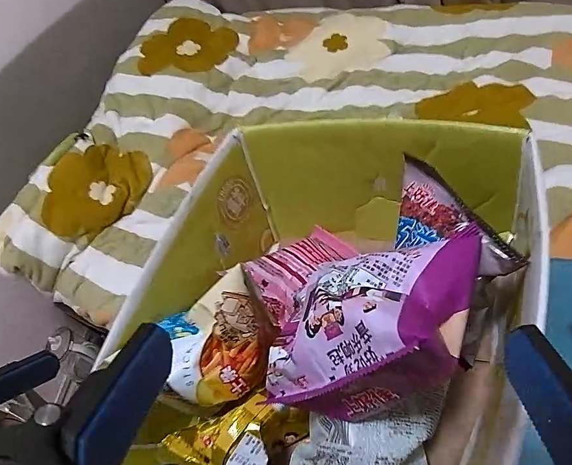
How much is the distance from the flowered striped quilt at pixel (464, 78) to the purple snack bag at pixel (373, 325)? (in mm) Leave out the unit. 754
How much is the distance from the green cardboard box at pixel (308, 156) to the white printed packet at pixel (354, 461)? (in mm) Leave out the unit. 240
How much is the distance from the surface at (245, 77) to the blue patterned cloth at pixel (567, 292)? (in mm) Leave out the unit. 948
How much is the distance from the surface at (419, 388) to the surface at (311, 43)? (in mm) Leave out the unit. 984
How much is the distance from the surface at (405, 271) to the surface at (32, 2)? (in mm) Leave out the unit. 1400
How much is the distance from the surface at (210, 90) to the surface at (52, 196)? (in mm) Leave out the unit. 486
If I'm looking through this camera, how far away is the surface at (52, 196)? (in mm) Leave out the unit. 833
